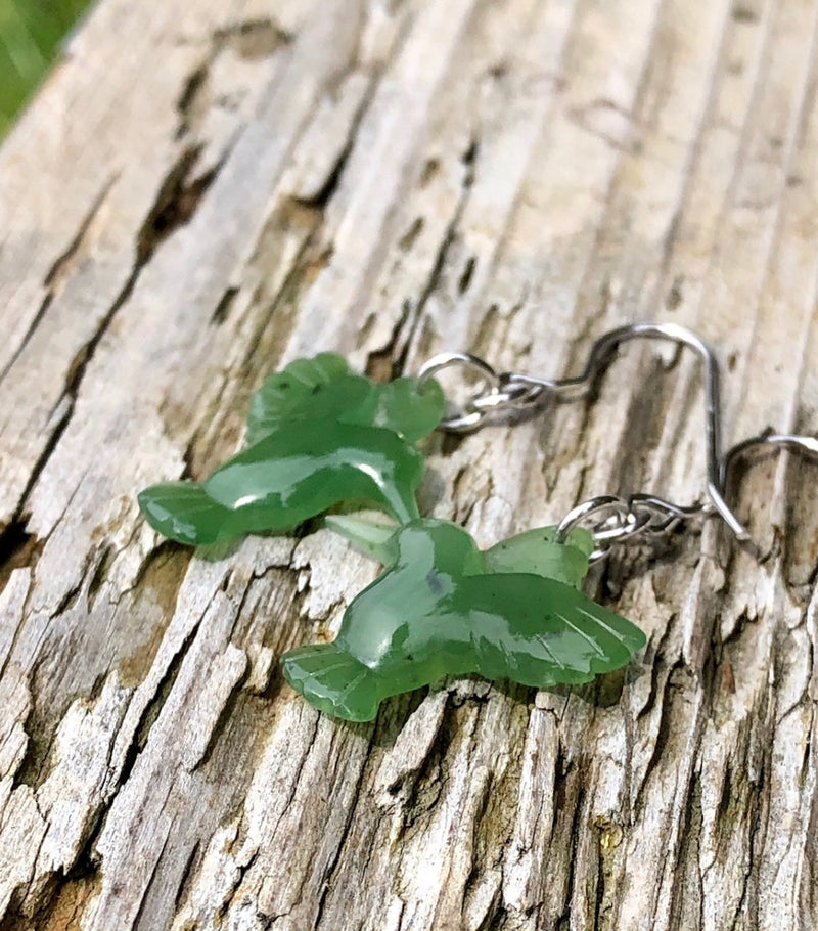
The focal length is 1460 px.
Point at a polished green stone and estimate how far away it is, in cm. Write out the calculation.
Pixel: (463, 621)
Edges: (282, 658), (629, 621)
Apparent size = sqrt((629 - 282)^2 + (658 - 621)^2) = 349 px
Actual size: about 2.1 cm
Distance from the camera = focal length * actual size / apparent size = 1460 * 2.1 / 349 = 8.8 cm
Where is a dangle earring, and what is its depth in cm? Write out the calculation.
Pixel: (308, 455)
Edges: (148, 523), (441, 396)
Apparent size = sqrt((441 - 148)^2 + (523 - 396)^2) = 319 px
Actual size: about 2.2 cm
Distance from the camera = focal length * actual size / apparent size = 1460 * 2.2 / 319 = 10.1 cm
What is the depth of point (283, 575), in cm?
9.7
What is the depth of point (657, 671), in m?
0.093
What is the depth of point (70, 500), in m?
0.099
